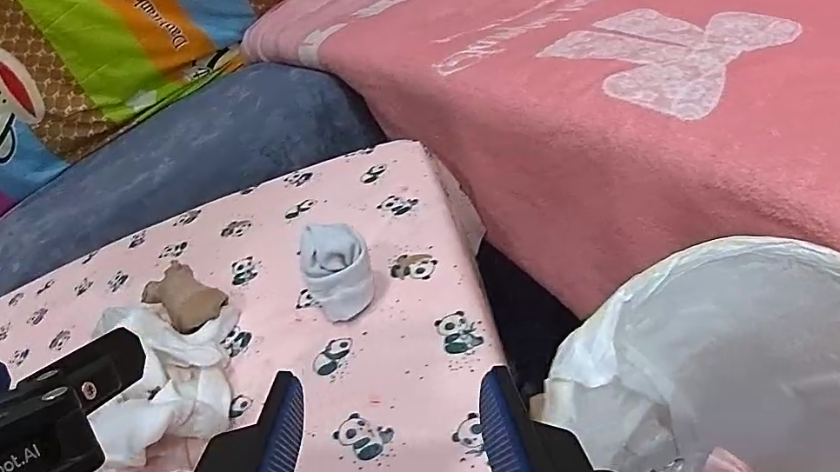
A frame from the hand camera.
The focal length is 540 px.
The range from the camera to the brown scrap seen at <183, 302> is 39 centimetres.
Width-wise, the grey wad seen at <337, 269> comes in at 5 centimetres.
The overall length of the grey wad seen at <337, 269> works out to 7 centimetres.
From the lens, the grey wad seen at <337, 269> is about 35 centimetres away.
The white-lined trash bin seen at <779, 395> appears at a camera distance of 32 centimetres.
